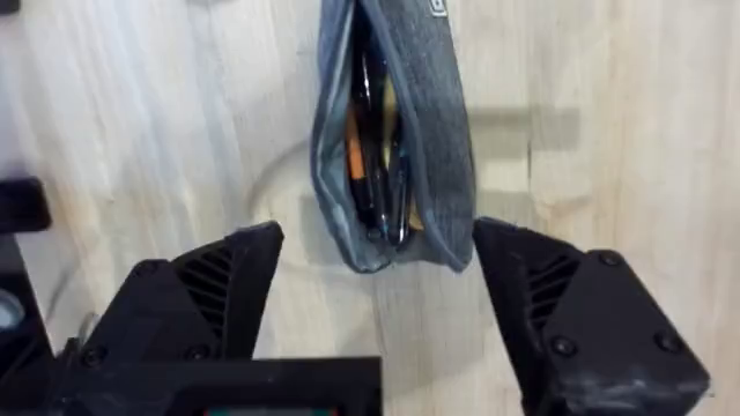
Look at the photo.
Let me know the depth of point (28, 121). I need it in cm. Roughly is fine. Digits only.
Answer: 35
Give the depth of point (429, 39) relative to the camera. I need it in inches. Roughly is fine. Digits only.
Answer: 10
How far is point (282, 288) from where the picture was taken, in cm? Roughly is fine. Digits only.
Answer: 37
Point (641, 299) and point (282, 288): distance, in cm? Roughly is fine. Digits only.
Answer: 30
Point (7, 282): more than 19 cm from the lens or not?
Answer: Yes.
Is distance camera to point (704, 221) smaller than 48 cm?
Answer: Yes.
